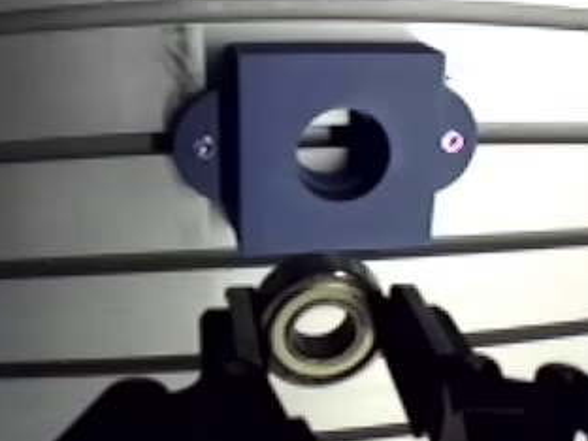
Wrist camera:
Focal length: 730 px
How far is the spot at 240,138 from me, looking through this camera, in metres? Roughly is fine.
0.25 metres.
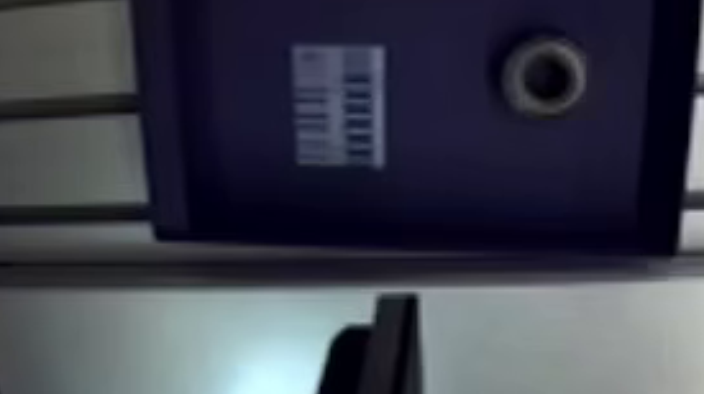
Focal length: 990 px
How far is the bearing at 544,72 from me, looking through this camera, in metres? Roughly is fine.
0.37 metres.
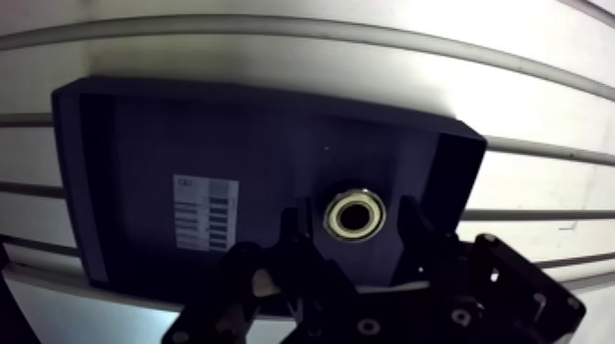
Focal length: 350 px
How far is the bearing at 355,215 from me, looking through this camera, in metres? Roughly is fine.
0.19 metres.
